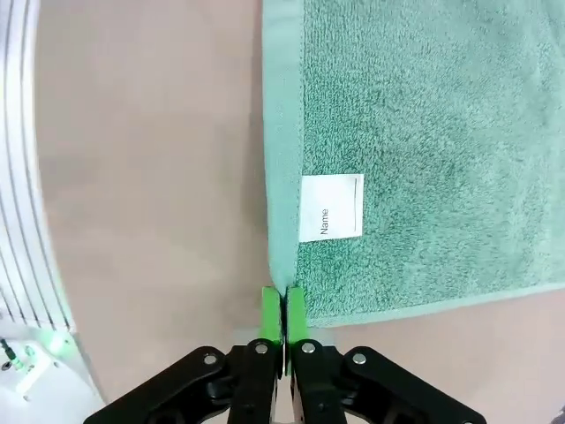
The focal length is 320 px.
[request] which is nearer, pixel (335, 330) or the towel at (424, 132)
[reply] the towel at (424, 132)
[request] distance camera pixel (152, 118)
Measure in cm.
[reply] 13.6 cm
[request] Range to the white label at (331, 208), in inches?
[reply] 6.0 in
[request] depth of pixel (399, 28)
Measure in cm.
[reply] 12.7 cm
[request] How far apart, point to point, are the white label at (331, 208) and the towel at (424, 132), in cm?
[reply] 6.0 cm
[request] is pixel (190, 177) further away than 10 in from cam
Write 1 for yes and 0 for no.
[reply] 0
